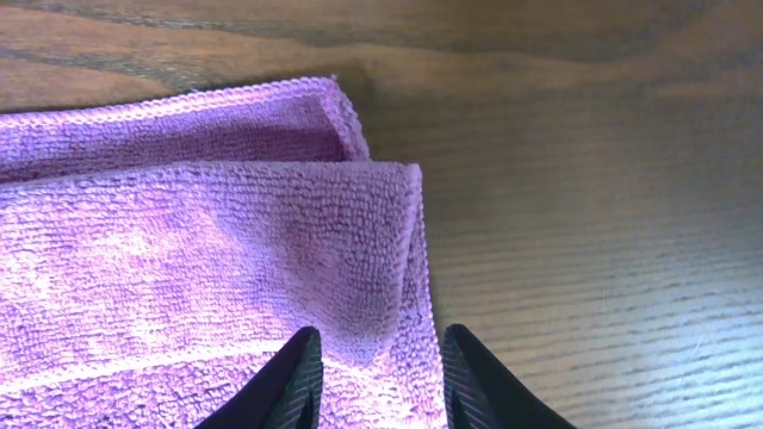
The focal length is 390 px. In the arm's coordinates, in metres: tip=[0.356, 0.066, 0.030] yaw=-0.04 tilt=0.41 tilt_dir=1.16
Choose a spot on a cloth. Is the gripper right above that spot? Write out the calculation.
Cloth: pixel (210, 227)
Spot straight below the gripper: (373, 344)
Gap right in the picture ≈ -0.044 m
Gap up in the picture ≈ 0.030 m
Picture right, in the arm's axes = (cos(yaw), sin(yaw)) = (cos(-0.04), sin(-0.04)) = (0.999, -0.040)
Picture up, in the arm's axes = (-sin(yaw), cos(yaw)) = (0.040, 0.999)
Move = gap right × picture right + gap up × picture up = -0.044 × (0.999, -0.040) + 0.030 × (0.040, 0.999) = (-0.043, 0.032) m
New position = tip + move = (0.356, 0.066) + (-0.043, 0.032) = (0.313, 0.098) m
Length of the move = √((-0.043)² + 0.032²) = 0.054 m
Lined up (within 0.02 m)? 0.054 ≥ 0.02, so no
